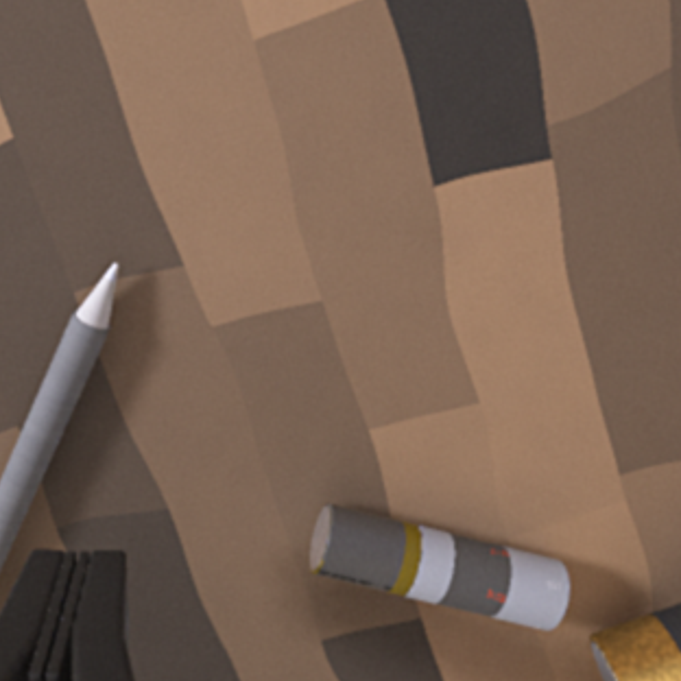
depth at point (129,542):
181 millimetres.
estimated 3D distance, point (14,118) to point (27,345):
43 millimetres.
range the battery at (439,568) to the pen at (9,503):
85 millimetres.
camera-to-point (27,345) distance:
165 millimetres.
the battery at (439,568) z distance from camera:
175 millimetres.
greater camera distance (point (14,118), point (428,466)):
Point (428,466).
